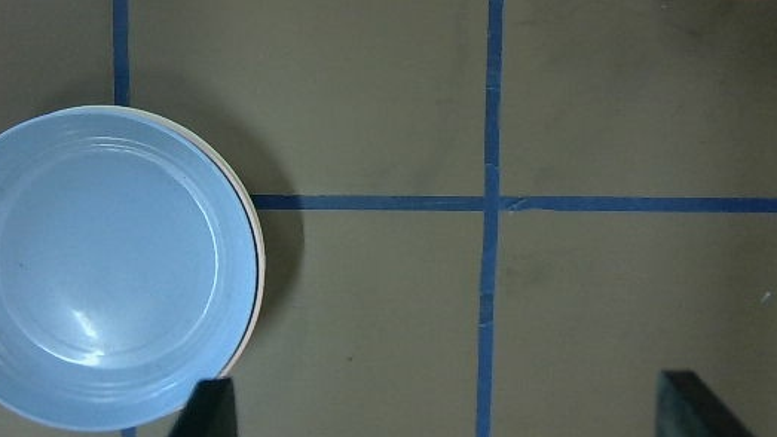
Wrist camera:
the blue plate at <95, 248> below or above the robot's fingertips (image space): Above.
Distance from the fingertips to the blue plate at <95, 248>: 36.8 cm.
